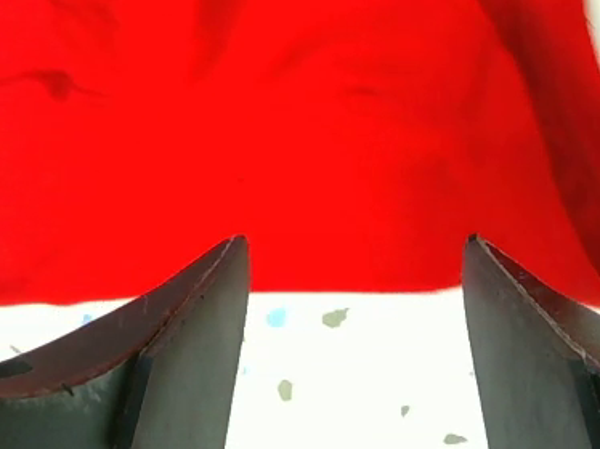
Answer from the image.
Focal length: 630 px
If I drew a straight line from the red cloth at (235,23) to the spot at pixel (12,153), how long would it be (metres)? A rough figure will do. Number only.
0.17
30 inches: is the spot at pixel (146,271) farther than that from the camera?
No
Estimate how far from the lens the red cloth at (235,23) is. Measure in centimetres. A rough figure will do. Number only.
26
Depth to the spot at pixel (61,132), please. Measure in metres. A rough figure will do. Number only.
0.33
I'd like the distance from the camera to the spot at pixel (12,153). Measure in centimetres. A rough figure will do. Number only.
36
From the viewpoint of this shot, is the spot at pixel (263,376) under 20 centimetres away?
No
